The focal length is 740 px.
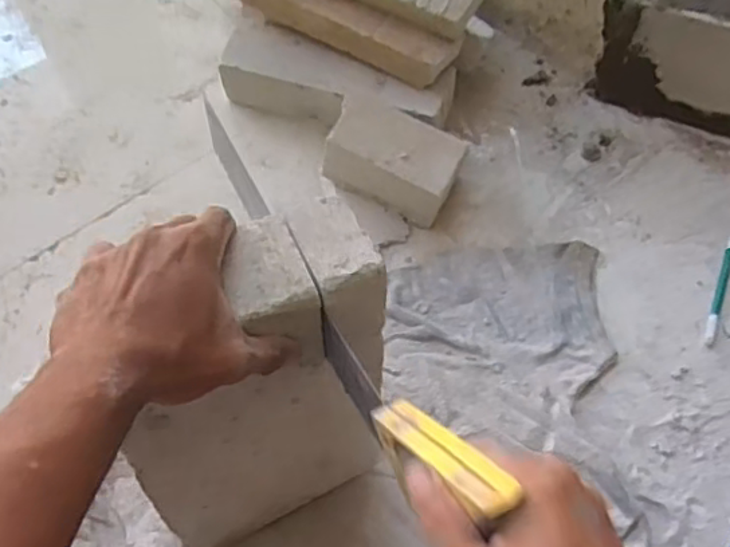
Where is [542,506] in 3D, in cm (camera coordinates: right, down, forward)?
(7.5, 9.8, 31.4)

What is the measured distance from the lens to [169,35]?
106.7 cm

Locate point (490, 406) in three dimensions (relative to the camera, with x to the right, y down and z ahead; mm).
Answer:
(130, 139, 772)

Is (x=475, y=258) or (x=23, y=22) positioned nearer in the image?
(x=475, y=258)

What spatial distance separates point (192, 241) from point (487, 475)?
21.3cm

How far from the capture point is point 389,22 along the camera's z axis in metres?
0.878

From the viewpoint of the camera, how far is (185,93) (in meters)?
1.006

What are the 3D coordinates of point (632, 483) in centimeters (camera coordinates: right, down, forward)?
(26.4, 20.7, 73.1)

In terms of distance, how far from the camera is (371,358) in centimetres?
54.0

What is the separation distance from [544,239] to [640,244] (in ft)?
0.368

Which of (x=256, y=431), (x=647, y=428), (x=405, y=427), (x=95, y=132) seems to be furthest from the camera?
(x=95, y=132)

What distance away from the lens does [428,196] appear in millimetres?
843

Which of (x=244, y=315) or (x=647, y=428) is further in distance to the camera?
(x=647, y=428)

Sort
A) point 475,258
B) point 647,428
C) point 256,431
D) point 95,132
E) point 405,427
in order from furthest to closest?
point 95,132 > point 475,258 > point 647,428 > point 256,431 > point 405,427

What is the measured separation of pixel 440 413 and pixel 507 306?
14.9cm

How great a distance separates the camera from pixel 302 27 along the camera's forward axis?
36.75 inches

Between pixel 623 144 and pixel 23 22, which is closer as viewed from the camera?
pixel 623 144

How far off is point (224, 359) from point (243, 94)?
62.0 cm

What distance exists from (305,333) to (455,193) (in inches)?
18.47

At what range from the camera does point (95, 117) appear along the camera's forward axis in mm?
994

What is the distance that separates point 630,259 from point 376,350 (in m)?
0.432

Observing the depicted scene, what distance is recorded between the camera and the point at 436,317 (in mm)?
828

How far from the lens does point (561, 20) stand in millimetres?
933
